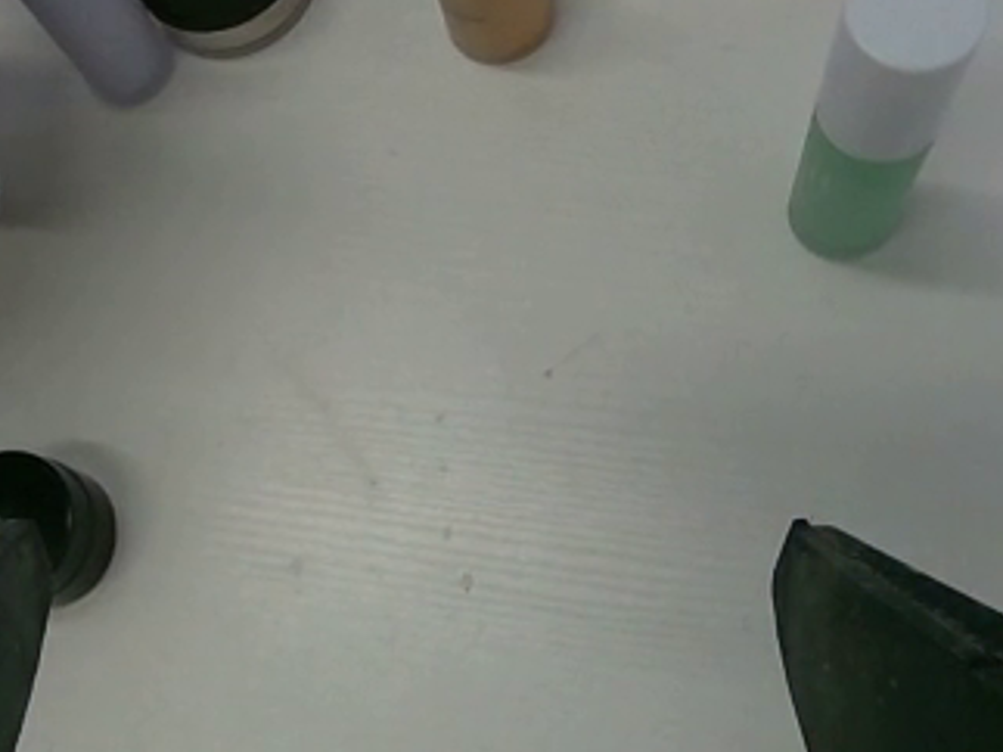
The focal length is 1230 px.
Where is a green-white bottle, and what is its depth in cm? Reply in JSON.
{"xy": [914, 23], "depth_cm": 25.7}
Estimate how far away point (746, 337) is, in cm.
36.4
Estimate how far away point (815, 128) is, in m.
0.308
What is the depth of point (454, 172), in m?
0.394
